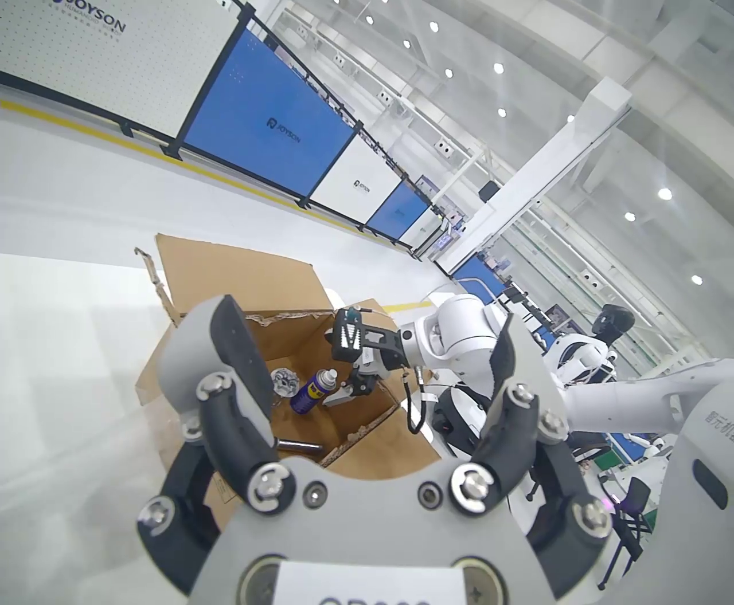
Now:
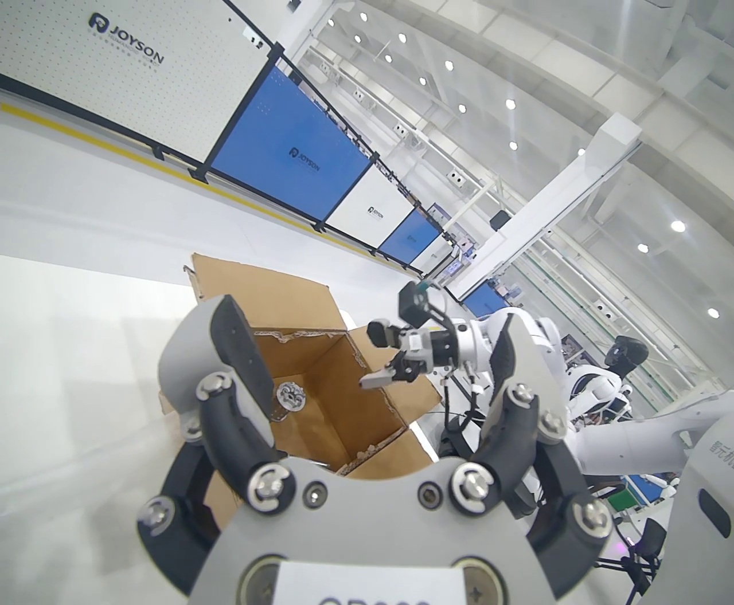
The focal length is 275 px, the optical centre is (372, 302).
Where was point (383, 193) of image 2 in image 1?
[369, 166]
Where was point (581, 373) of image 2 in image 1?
[568, 342]
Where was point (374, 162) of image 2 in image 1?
[358, 133]
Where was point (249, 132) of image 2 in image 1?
[222, 102]
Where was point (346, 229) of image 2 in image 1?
[331, 204]
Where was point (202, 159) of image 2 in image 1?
[173, 134]
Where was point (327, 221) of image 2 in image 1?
[311, 197]
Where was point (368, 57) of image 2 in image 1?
[348, 19]
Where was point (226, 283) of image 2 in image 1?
[197, 265]
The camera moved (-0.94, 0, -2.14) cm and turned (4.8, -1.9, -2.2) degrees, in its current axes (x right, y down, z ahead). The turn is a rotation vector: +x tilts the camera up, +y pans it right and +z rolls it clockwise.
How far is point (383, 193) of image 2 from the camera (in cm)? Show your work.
In image 1: (369, 166)
Lens distortion: small
Corrected for the turn = (369, 166) rotated by (-4.8, 1.9, 2.2) degrees = (383, 194)
Parallax in y = 194 - 193 = 1 px, too small to triangulate
Depth ≈ 362.7 cm
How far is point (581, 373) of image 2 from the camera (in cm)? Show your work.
In image 1: (568, 342)
Lens distortion: small
Corrected for the turn = (568, 342) rotated by (-4.8, 1.9, 2.2) degrees = (583, 375)
Parallax in x = 583 - 581 = 2 px, too small to triangulate
Depth ≈ 164.2 cm
